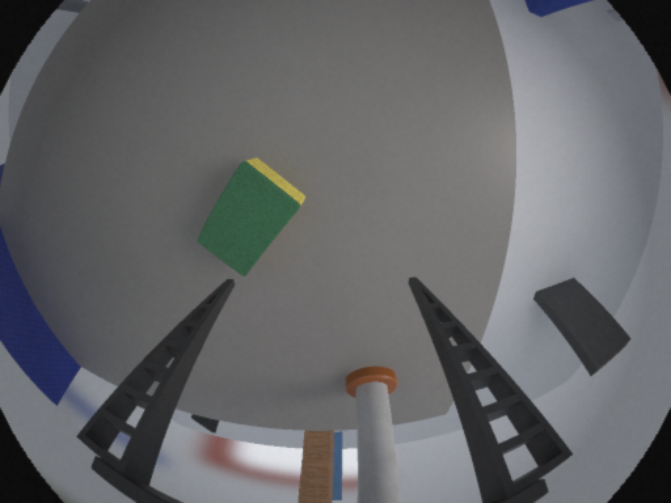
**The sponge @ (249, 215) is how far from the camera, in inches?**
Around 7.3 in

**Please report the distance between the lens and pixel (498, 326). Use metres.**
Around 1.473 m

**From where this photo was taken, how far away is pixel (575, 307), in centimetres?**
Around 101.1 cm

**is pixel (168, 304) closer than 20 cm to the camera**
No

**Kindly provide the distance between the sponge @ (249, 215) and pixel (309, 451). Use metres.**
Around 1.934 m

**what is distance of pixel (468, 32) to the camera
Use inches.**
Around 4.8 in

